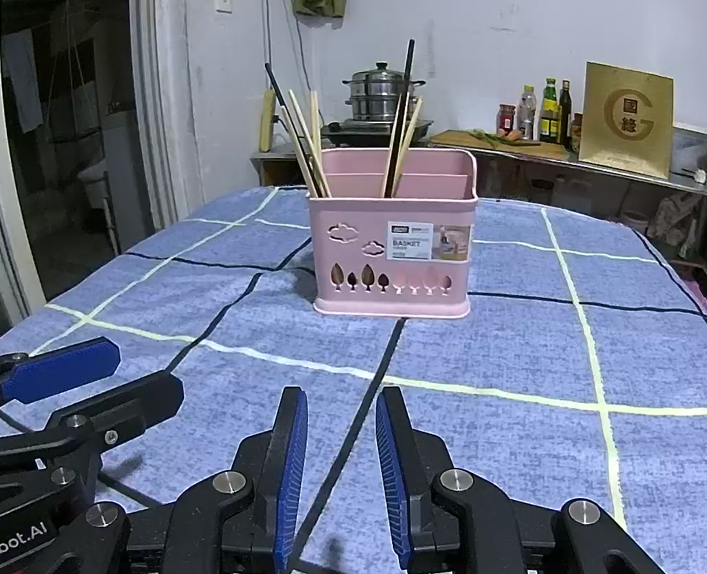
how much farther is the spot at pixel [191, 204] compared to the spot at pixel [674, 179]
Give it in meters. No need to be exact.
0.34 m.
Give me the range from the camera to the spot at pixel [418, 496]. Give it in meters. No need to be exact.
0.08 m.
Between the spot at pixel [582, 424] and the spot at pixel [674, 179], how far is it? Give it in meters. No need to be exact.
1.19 m.
